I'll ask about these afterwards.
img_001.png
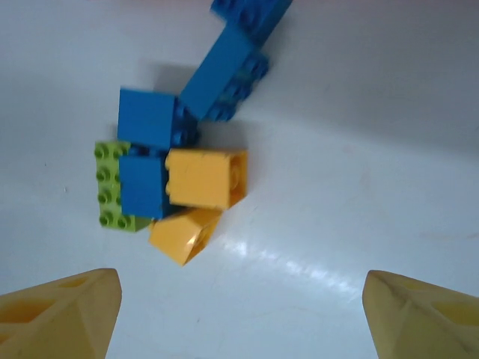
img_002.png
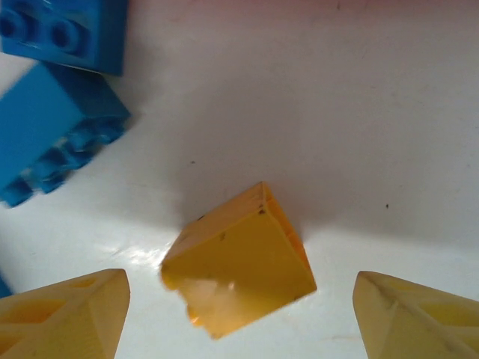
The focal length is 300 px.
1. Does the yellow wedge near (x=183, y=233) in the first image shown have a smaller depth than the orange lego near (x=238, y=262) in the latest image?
no
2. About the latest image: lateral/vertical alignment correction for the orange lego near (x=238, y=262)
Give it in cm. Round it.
left by 0 centimetres and up by 1 centimetre
